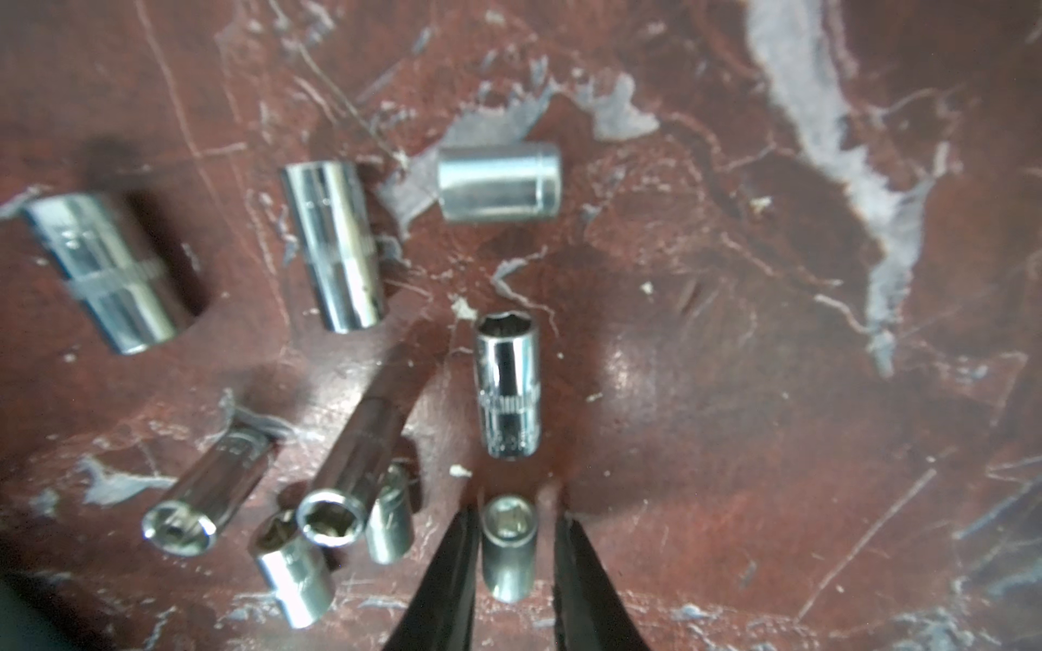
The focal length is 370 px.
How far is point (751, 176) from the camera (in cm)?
6.6
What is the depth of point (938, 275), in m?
0.073
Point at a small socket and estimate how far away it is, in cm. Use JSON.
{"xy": [508, 554], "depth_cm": 8.6}
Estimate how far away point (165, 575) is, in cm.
10.5
